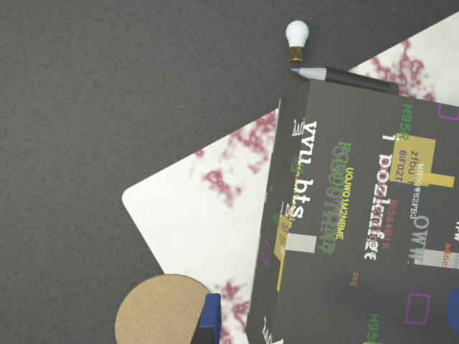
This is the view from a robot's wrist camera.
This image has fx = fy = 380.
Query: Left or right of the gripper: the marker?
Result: Right, no doubt.
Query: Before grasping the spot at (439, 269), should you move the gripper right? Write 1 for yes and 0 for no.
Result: 1
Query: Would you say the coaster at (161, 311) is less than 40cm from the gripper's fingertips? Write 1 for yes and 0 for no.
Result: 1
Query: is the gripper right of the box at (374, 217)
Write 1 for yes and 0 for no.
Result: 0
